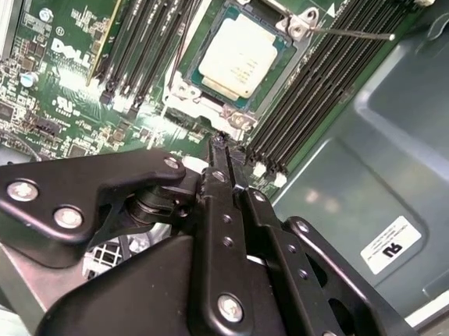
gripper aperture needed for the cpu in inches? Answer in JSON. Answer: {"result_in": 1.7}
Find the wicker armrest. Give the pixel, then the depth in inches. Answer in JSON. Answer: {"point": null, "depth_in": null}
